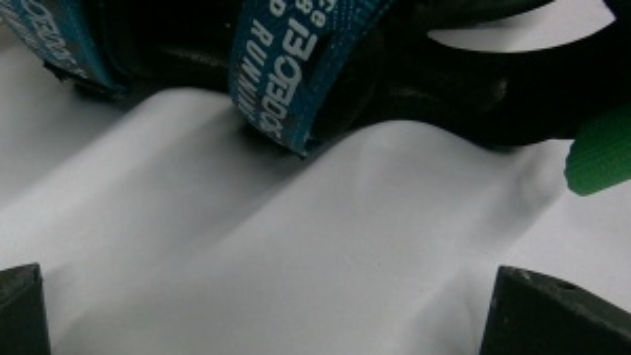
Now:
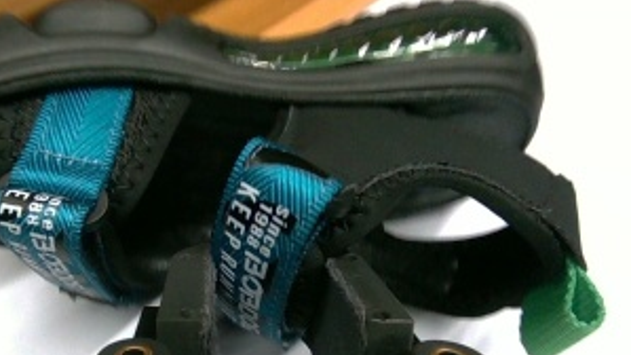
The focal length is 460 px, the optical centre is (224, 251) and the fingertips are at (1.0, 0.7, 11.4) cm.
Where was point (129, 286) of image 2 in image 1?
[130, 71]
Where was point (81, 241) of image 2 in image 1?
out of view
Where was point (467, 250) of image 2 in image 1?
[523, 67]
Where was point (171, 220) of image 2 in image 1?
out of view
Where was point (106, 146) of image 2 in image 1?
out of view
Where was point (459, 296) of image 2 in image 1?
[502, 119]
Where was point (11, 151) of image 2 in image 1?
out of view
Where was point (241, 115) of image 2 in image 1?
out of view
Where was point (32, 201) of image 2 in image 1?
out of view
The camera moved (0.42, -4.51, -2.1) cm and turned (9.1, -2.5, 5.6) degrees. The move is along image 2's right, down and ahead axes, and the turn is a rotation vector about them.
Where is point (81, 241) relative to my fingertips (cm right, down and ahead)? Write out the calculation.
In image 1: out of view, so can't triangulate
Estimated depth ~ 12.1 cm
Right of the camera = (x - centre x) * depth / focal length = (81 - 224) * 12.1 / 460 = -3.8 cm
Down from the camera = (y - centre y) * depth / focal length = (241 - 251) * 12.1 / 460 = -0.3 cm
From the fingertips = (right, down, depth) - fingertips = (-3.8, -0.3, 12.1) - (1.0, 0.7, 11.4) = (-4.8, -1.0, 0.7) cm
If I closed now, would that point be between the fingertips? maybe
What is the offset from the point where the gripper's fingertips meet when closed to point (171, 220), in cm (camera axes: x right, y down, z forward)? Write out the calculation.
In image 1: out of view, so can't triangulate
Estimated depth ~ 14.8 cm
Right of the camera = (x - centre x) * depth / focal length = (171 - 224) * 14.8 / 460 = -1.7 cm
Down from the camera = (y - centre y) * depth / focal length = (220 - 251) * 14.8 / 460 = -1.0 cm
From the fingertips = (right, down, depth) - fingertips = (-1.7, -1.0, 14.8) - (1.0, 0.7, 11.4) = (-2.7, -1.7, 3.4) cm
If I closed now, would that point be between the fingertips? no
